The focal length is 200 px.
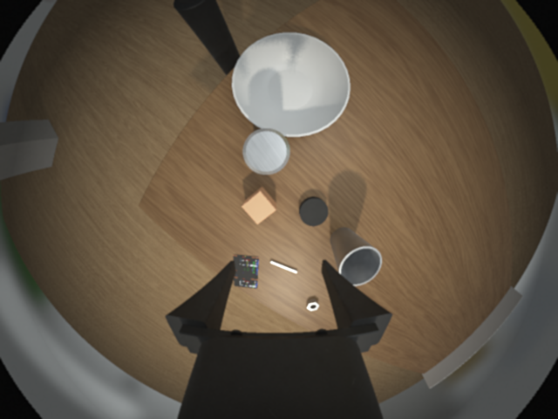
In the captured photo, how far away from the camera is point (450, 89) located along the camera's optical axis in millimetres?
281

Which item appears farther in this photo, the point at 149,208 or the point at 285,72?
the point at 149,208

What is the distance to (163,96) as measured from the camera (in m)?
0.83

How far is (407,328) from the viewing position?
496 millimetres

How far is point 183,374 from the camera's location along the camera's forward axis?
1.65 m

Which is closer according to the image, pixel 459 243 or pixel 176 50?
pixel 459 243

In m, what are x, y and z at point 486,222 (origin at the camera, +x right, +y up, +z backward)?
(0.677, -0.041, -0.383)

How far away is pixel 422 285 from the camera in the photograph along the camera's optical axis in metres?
0.44

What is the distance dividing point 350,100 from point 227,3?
115.3 cm

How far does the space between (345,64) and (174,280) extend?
4.755 feet

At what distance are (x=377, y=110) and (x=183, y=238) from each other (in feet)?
1.56

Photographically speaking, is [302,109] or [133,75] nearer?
[302,109]

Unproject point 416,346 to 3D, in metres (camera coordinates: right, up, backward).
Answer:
(0.585, -0.581, -0.546)

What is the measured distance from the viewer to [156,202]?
1.187ft

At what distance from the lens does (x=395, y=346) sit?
1.733ft

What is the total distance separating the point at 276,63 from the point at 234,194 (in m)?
0.26

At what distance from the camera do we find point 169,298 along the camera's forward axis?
1.23 meters
